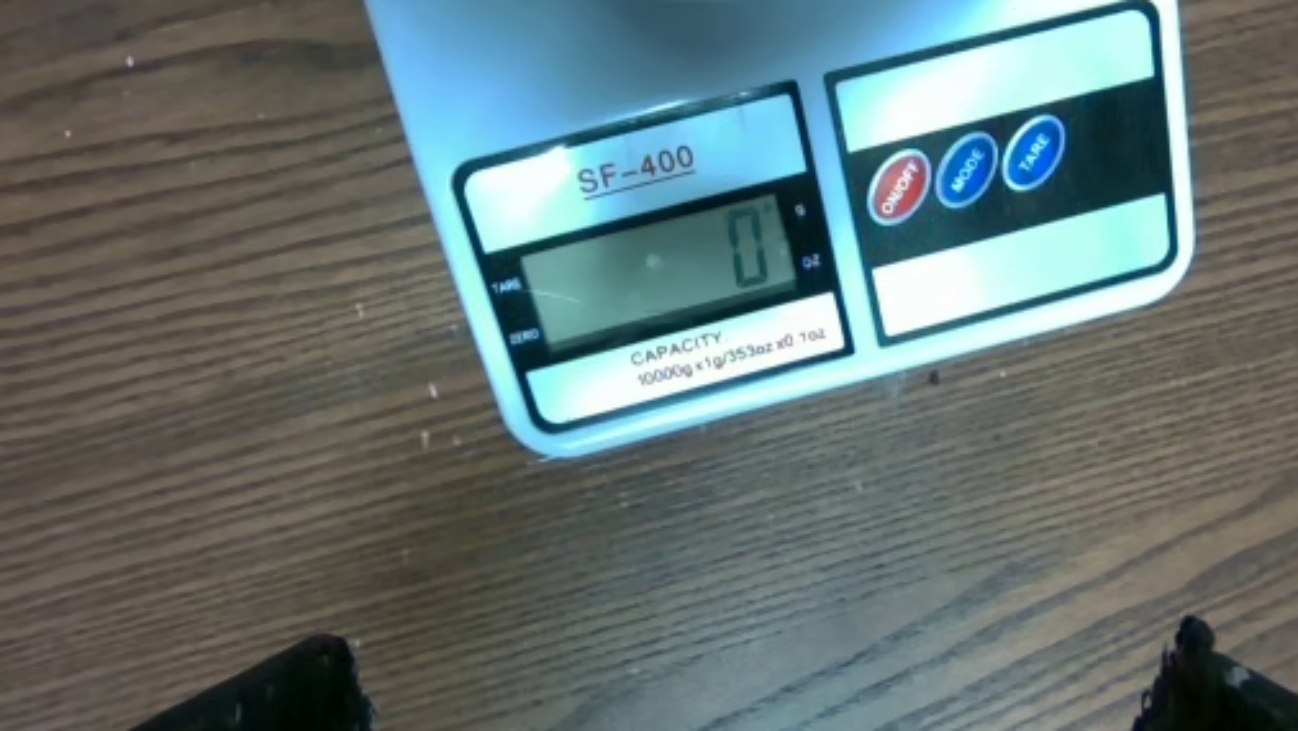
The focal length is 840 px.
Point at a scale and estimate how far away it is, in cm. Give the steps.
Location: (801, 144)
Edge pixels: (427, 192), (1191, 192)
Span in pixels = 1191 - 427 = 764 px
Real span ~ 15.4 cm
Distance = focal length * real span / span in pixels = 840 * 15.4 / 764 = 16.9 cm
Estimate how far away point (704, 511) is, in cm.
19.4
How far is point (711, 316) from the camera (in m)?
0.170
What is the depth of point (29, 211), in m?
0.169
